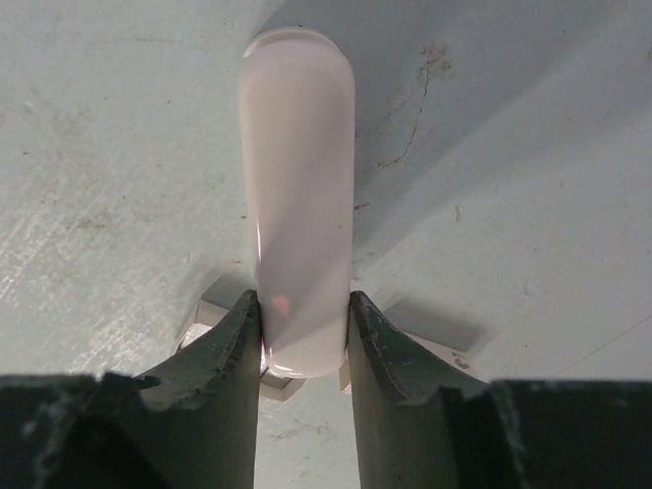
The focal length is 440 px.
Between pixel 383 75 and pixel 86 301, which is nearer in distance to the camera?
pixel 383 75

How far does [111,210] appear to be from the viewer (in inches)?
5.83

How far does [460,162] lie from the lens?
154mm

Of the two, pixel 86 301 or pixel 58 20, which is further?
pixel 86 301

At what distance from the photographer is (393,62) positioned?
5.22 inches

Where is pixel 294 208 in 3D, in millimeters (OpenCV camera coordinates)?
(-8, -9, 110)

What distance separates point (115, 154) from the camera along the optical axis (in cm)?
13.7

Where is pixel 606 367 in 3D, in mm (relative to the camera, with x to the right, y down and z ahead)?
(144, 63, 230)

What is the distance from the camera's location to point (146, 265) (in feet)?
0.532

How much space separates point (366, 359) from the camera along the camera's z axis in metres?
0.087

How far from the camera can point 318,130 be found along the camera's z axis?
10.1cm

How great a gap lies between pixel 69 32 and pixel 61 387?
120mm

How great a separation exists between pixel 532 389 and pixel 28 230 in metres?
0.167

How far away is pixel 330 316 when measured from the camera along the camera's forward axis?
12.8 centimetres

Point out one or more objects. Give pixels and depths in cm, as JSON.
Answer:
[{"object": "stapler", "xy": [297, 183], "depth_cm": 10.7}]

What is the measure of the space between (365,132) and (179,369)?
9.6cm

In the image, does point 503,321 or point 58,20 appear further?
point 503,321

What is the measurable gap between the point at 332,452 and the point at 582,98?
20.9 centimetres
